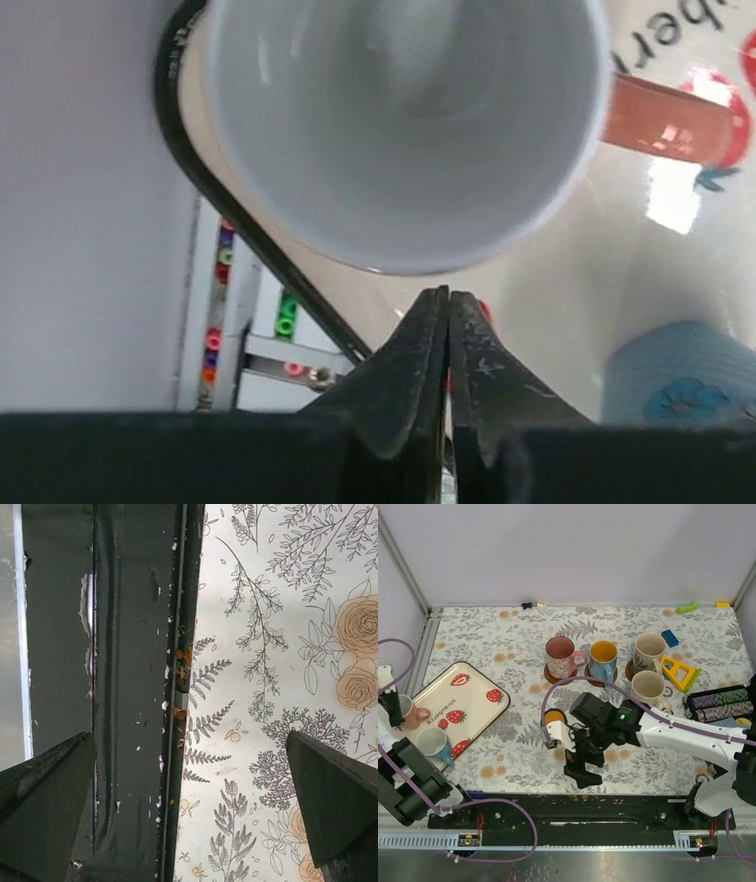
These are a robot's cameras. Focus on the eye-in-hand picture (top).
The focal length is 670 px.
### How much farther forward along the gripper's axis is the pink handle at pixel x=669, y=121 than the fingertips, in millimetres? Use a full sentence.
To be level with the pink handle at pixel x=669, y=121, the gripper must still advance 93 mm.

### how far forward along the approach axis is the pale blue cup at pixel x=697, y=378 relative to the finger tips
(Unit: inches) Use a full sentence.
The gripper's remaining advance to be level with the pale blue cup at pixel x=697, y=378 is 0.5 in.

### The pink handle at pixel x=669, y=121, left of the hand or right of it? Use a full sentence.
Horizontally, the pink handle at pixel x=669, y=121 is offset from the gripper to the right.

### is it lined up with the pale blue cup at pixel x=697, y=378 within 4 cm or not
no

